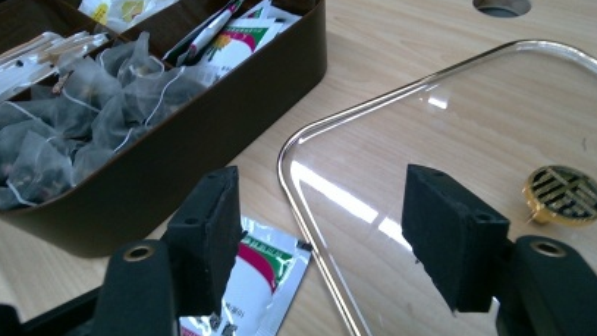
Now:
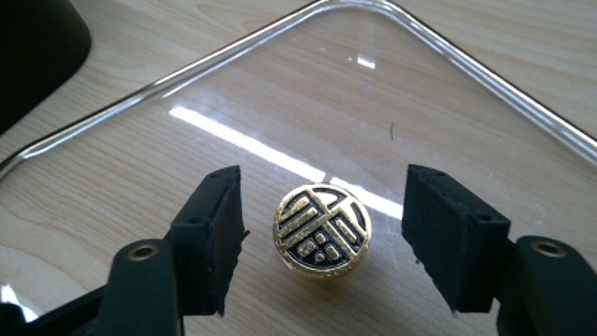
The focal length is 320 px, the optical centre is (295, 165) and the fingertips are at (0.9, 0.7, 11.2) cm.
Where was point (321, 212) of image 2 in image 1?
[563, 184]
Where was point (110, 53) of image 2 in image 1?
[342, 70]
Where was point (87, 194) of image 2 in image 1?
[351, 162]
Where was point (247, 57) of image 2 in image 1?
[451, 82]
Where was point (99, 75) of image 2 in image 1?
[338, 85]
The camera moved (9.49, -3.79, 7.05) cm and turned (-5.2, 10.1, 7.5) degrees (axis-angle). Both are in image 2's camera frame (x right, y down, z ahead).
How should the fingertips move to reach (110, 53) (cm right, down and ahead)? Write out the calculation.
Same point in image 1: (342, 70)
Lens distortion: small
Without the rotation = (342, 70) rotated by (5.2, -10.1, -7.5) degrees = (271, 36)
Disparity in x = 271 - 110 = 161 px
Pixels from centre = 271 - 295 = -24 px
Depth = (focal length * move right - pixels from centre * move ahead) / disparity = (320 * 9.49 - (-24) * 7.05) / 161 = (3036.8 - (-169.2)) / 161 = 3206 / 161 = 19.9 cm
Right of the camera = (x - centre x) * depth / focal length = (110 - 295) * 19.9 / 320 = -11.5 cm
Down from the camera = (y - centre y) * depth / focal length = (53 - 165) * 19.9 / 320 = -7.0 cm
Offset = (right, down, depth) - fingertips = (-11.5, -7.0, 19.9) - (0.9, 0.7, 11.2) = (-12.4, -7.7, 8.7) cm
Between the fingers? no
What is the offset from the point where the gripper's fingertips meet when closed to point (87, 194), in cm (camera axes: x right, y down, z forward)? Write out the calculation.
Same point in image 1: (351, 162)
Lens distortion: small
Without the rotation = (351, 162) rotated by (5.2, -10.1, -7.5) degrees = (292, 130)
Disparity in x = 292 - 87 = 205 px
Pixels from centre = 292 - 295 = -3 px
Depth = (focal length * move right - pixels from centre * move ahead) / disparity = (320 * 9.49 - (-3) * 7.05) / 205 = (3036.8 - (-21.15)) / 205 = 3057.95 / 205 = 14.9 cm
Right of the camera = (x - centre x) * depth / focal length = (87 - 295) * 14.9 / 320 = -9.7 cm
Down from the camera = (y - centre y) * depth / focal length = (194 - 165) * 14.9 / 320 = 1.4 cm
Offset = (right, down, depth) - fingertips = (-9.7, 1.4, 14.9) - (0.9, 0.7, 11.2) = (-10.6, 0.7, 3.7) cm
Between the fingers? no
